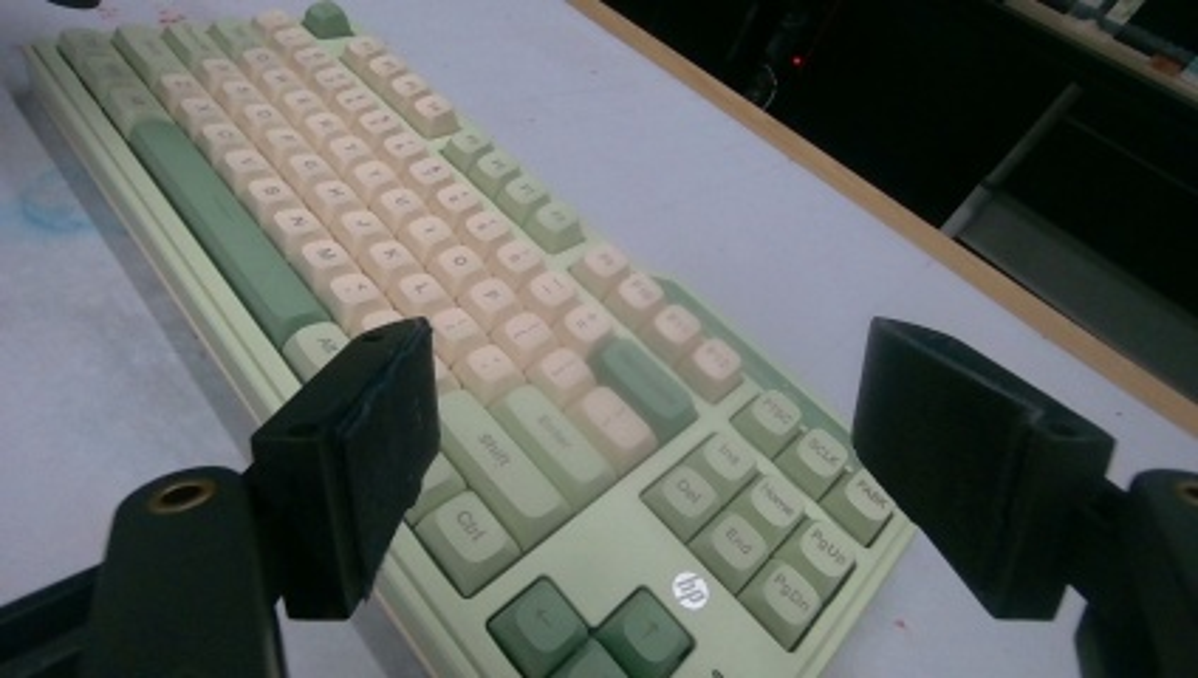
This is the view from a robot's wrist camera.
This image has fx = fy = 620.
(1) where is the Ctrl key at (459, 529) relative to the camera? answer as x, y, z in meters, using x forward, y right, z down.
Solution: (0.154, -0.035, 0.048)
(2) From the gripper camera's point of view, where exactly is the green space bar? Please answer with x, y, z in meters using the axes x forward, y right, z down.
Solution: (0.187, -0.097, -0.011)
